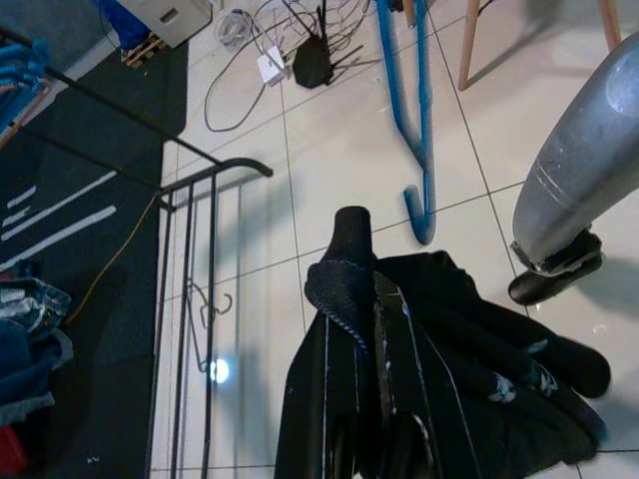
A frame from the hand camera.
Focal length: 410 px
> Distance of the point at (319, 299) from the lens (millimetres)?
Its depth is about 84 mm.
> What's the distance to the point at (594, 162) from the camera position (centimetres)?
Looks like 37.3 cm.
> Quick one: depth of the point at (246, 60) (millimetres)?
Approximately 1552 mm.
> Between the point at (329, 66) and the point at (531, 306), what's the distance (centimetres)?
Roughly 96.4 cm.
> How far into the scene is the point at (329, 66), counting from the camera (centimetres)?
Looks like 133.7 cm.
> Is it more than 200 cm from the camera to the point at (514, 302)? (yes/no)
no
